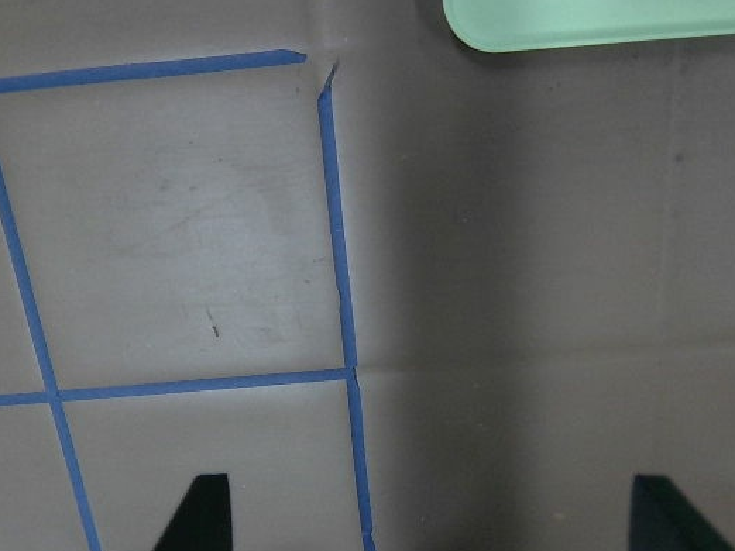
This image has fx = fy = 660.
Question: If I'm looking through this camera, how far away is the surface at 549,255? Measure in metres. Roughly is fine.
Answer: 0.49 metres

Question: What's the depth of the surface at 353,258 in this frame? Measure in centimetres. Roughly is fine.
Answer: 49 centimetres

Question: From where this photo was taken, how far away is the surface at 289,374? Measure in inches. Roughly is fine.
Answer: 20 inches

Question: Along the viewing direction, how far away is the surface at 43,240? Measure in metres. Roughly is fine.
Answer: 0.49 metres

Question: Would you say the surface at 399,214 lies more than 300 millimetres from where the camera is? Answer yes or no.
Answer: yes

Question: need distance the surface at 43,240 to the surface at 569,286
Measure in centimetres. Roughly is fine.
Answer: 39 centimetres

